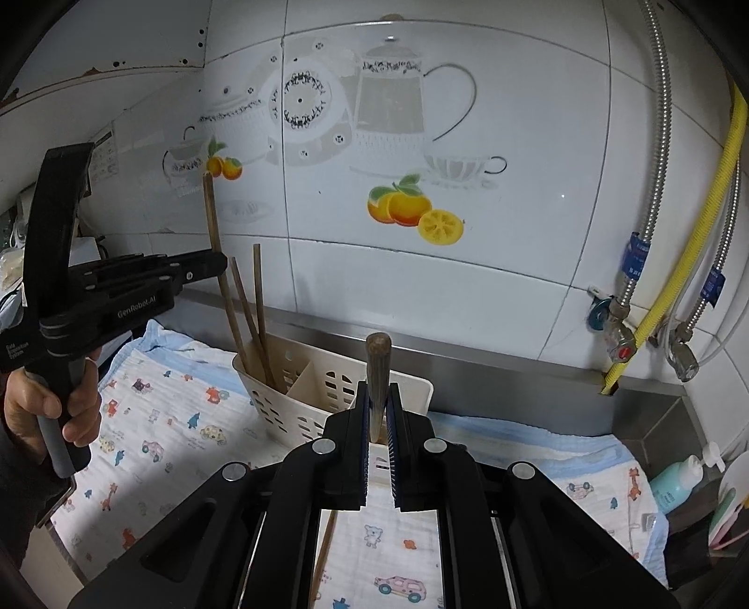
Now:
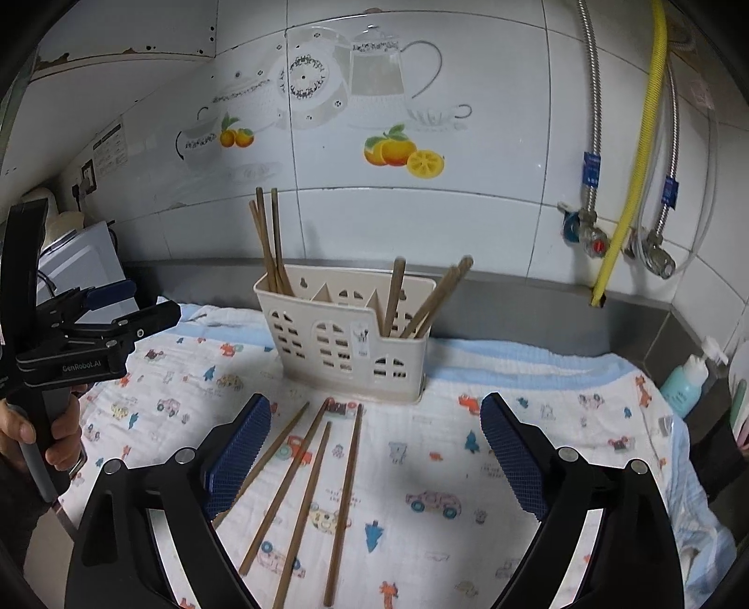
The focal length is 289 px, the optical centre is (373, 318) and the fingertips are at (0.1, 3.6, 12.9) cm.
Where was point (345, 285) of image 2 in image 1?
[332, 367]
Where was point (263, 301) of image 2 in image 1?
[243, 378]
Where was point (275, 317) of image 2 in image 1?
[256, 395]
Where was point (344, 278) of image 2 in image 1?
[332, 361]
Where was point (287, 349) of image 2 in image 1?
[269, 420]
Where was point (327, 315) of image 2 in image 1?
[308, 413]
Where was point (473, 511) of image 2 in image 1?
[436, 598]
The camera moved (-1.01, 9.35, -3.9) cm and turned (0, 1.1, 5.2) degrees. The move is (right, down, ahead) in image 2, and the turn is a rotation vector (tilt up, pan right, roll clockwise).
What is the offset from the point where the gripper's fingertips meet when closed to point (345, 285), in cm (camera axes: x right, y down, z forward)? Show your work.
Same point in image 1: (332, 367)
Lens distortion: small
Corrected for the turn = (332, 367) rotated by (0, -1.1, -5.2) degrees = (331, 371)
Shift in y = 371 − 285 = 86 px
Pixels from centre = 371 − 318 = 53 px
Depth = (focal length × move down − pixels from centre × move ahead) / shift = (289 × 9.35 − 53 × (-3.9)) / 86 = (2702.15 − (-206.7)) / 86 = 2908.85 / 86 = 33.8 cm
Right of the camera = (x − centre x) × depth / focal length = (345 − 373) × 33.8 / 289 = -3.3 cm
Down from the camera = (y − centre y) × depth / focal length = (285 − 318) × 33.8 / 289 = -3.9 cm
From the fingertips = (right, down, depth) − fingertips = (-3.3, -3.9, 33.8) − (0.1, 3.6, 12.9) = (-3.4, -7.5, 20.9) cm
Between the fingers? no
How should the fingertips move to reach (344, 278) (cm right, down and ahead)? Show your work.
Same point in image 1: (332, 361)
Lens distortion: small
Corrected for the turn = (332, 361) rotated by (0, -1.1, -5.2) degrees = (330, 365)
Shift in y = 365 − 278 = 87 px
Pixels from centre = 365 − 318 = 47 px
Depth = (focal length × move down − pixels from centre × move ahead) / shift = (289 × 9.35 − 47 × (-3.9)) / 87 = (2702.15 − (-183.3)) / 87 = 2885.45 / 87 = 33.2 cm
Right of the camera = (x − centre x) × depth / focal length = (344 − 373) × 33.2 / 289 = -3.3 cm
Down from the camera = (y − centre y) × depth / focal length = (278 − 318) × 33.2 / 289 = -4.6 cm
From the fingertips = (right, down, depth) − fingertips = (-3.3, -4.6, 33.2) − (0.1, 3.6, 12.9) = (-3.4, -8.2, 20.3) cm
Between the fingers? no
